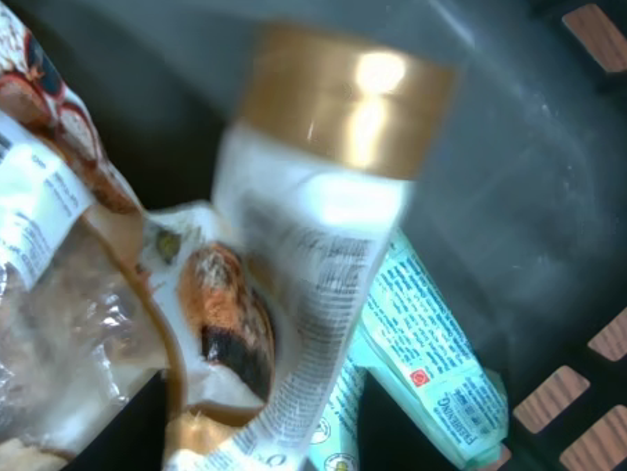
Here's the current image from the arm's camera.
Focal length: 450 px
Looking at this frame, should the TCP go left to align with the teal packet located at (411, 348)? Nope
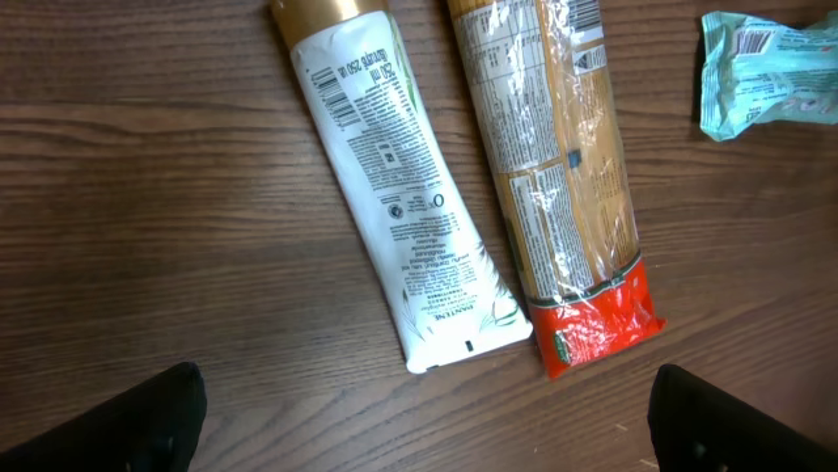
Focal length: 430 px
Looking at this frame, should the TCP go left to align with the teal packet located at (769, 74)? Nope
